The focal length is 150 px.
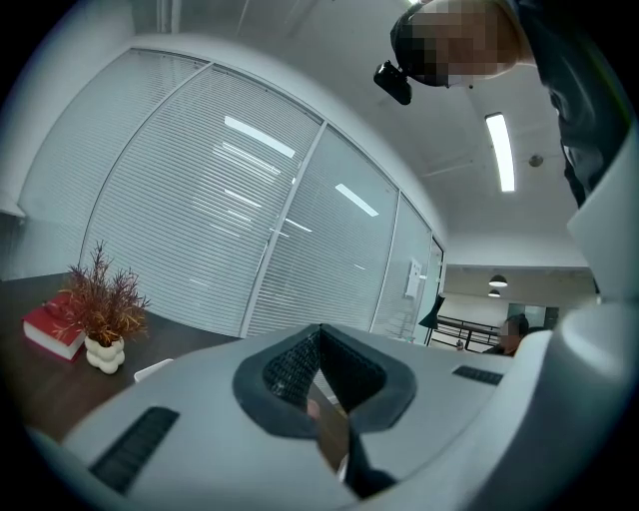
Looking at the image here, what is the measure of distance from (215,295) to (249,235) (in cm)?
38.8

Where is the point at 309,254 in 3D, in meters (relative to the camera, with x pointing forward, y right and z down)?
(1.000, -0.072, 0.006)

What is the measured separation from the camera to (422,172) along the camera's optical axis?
2122 mm

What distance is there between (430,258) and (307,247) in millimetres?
2356

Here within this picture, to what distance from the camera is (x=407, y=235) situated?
5.605 ft

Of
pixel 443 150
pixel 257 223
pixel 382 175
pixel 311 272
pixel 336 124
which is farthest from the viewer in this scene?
pixel 443 150

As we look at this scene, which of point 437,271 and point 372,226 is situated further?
point 437,271

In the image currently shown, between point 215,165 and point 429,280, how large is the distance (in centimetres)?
312.6

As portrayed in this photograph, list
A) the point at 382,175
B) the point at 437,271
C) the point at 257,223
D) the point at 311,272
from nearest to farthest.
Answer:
the point at 257,223
the point at 311,272
the point at 382,175
the point at 437,271

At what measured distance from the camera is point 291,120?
923 millimetres

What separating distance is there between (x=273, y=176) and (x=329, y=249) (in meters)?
0.627

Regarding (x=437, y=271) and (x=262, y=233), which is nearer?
(x=262, y=233)

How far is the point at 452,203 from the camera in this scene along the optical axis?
2696 millimetres

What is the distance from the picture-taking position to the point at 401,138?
5.944 ft

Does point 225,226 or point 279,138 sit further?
point 279,138

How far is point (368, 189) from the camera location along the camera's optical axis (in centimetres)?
132.9

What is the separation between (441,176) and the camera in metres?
2.258

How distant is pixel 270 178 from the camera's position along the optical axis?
0.864 m

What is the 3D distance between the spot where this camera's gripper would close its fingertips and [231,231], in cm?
83.3

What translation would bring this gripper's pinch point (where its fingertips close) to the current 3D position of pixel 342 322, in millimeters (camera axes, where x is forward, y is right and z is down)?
(1049, 181, 518)

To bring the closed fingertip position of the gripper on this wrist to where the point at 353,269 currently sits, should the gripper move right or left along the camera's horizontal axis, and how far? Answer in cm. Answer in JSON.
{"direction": "right", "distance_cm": 27.2}

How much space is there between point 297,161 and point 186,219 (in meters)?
0.784

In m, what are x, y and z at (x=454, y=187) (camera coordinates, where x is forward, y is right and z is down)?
(2.331, 2.765, -1.356)

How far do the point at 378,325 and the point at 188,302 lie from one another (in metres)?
1.603

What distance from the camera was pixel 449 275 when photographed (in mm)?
3147

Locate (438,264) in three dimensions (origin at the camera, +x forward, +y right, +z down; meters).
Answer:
(2.574, 2.394, 0.240)

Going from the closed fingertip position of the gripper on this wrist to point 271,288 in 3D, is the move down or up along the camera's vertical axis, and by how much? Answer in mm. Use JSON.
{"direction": "down", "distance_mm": 162}
